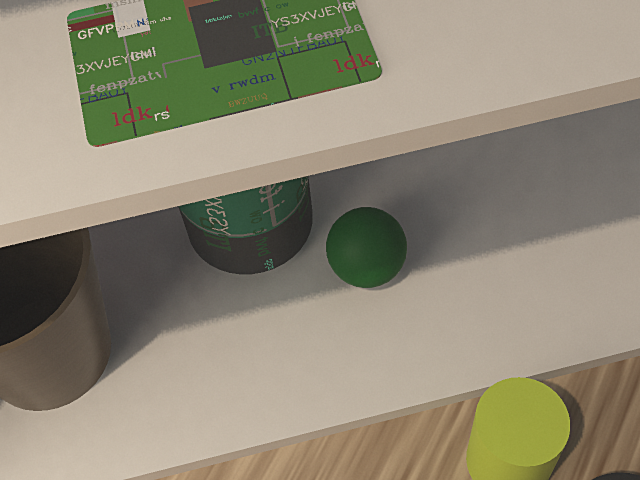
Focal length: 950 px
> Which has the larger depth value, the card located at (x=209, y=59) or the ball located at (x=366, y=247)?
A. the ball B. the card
A
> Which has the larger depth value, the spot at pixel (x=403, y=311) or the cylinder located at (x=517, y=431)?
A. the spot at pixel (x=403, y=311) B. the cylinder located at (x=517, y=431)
A
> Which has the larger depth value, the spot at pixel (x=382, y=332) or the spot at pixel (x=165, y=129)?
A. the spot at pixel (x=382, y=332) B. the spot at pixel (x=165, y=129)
A
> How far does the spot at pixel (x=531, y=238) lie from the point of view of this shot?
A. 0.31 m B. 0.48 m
B
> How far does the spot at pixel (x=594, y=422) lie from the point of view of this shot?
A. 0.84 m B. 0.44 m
B
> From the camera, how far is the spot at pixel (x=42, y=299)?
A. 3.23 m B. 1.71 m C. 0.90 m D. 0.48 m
D
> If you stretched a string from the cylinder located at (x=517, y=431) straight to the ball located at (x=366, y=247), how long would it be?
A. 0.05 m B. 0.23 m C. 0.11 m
C
